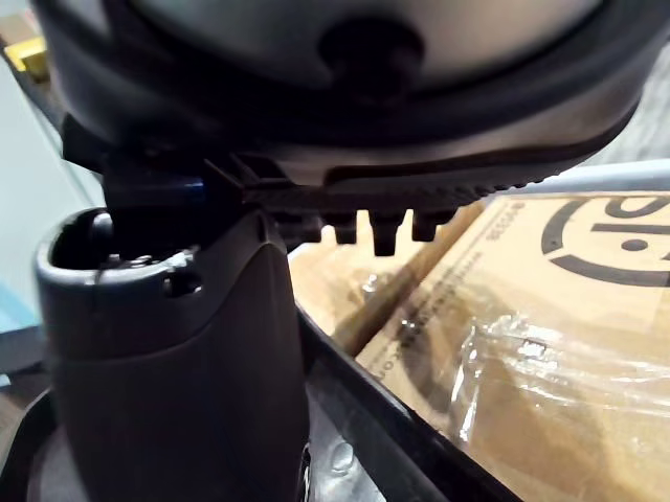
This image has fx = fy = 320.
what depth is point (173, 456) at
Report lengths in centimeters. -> 4.7cm
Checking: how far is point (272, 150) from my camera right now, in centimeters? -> 5.2cm
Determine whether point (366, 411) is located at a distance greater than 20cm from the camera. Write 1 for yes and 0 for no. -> 0
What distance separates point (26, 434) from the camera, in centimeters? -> 12.2cm
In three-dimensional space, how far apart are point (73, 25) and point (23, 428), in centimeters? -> 15.5cm
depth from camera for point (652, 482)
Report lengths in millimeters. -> 79mm
